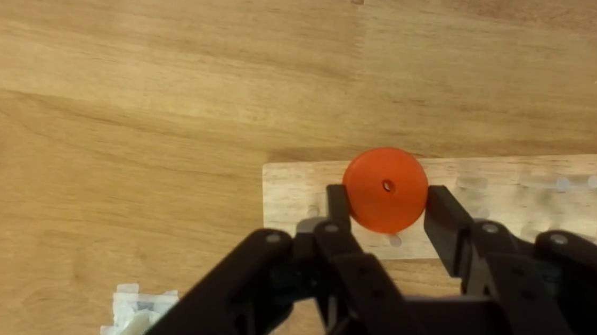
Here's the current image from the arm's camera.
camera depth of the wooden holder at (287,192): 20.9 cm
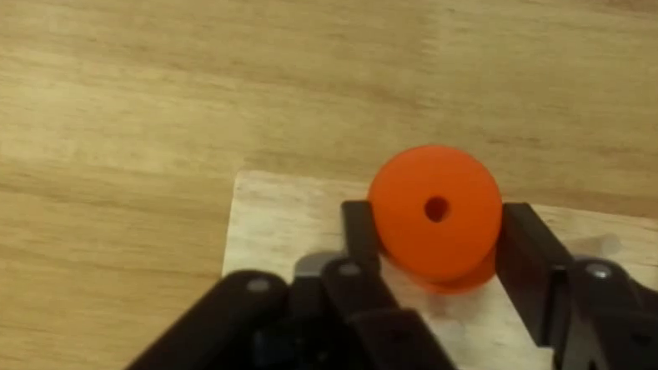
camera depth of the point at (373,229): 14.7 cm
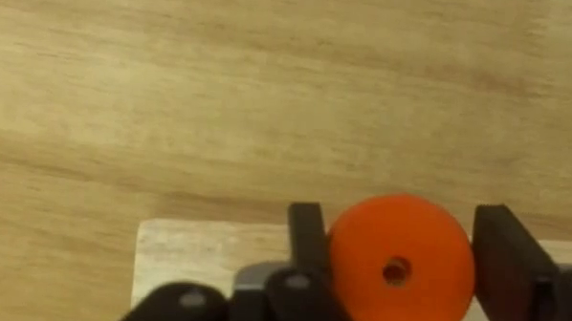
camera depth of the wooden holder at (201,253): 19.2 cm
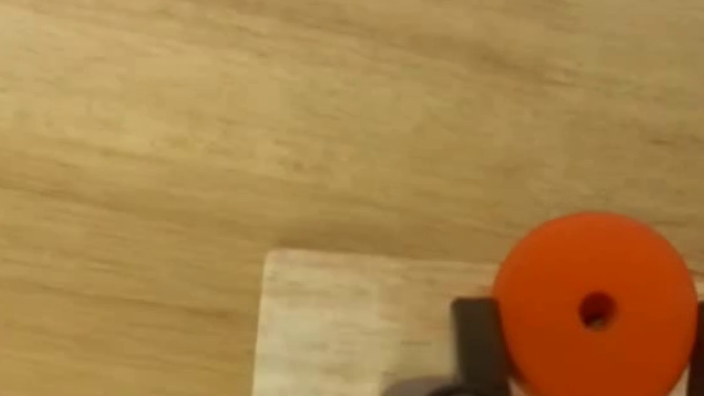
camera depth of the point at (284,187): 20.6 cm
